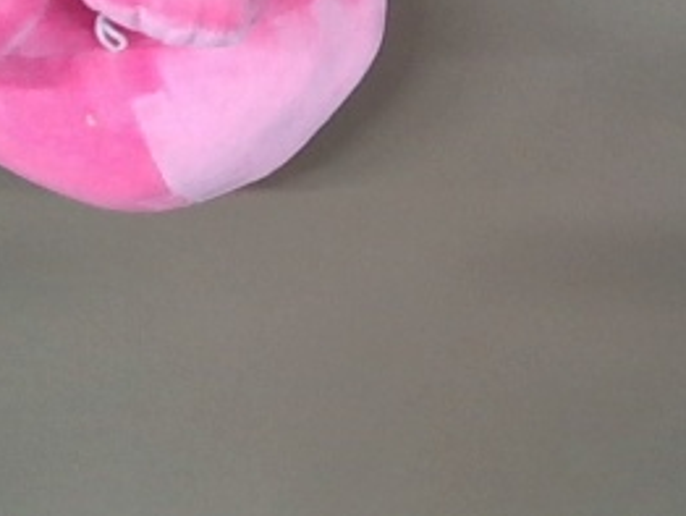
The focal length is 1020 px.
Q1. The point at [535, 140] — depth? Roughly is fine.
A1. 488 mm.

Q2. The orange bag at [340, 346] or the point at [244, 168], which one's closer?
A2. Can't see any orange bag.

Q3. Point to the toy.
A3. [129, 19]

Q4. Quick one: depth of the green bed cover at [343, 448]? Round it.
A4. No green bed cover in view.

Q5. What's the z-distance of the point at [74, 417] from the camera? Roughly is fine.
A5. 555 mm.

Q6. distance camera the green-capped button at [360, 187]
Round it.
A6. No green-capped button visible.

